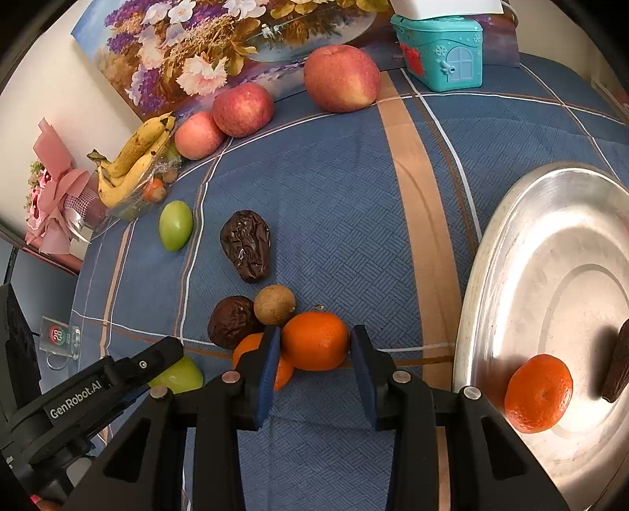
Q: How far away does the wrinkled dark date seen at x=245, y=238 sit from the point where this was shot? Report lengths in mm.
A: ~163 millimetres
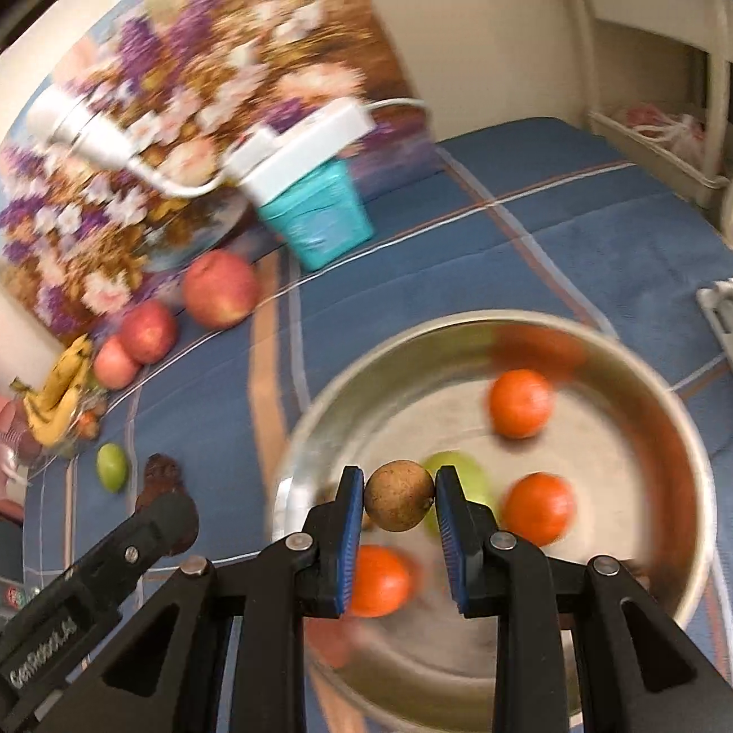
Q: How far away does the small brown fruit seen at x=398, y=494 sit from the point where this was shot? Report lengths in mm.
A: ~112 millimetres
